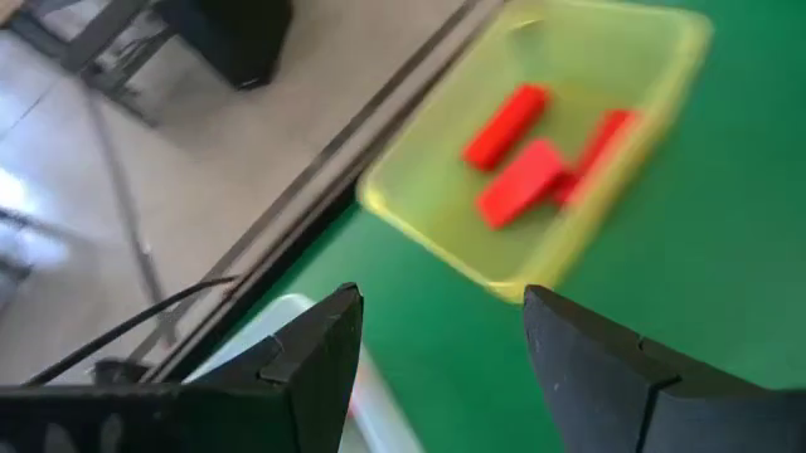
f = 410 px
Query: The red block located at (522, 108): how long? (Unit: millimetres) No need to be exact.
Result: roughly 77 mm
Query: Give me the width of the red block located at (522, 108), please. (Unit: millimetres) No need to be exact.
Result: roughly 26 mm
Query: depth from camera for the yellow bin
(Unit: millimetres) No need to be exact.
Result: roughly 264 mm
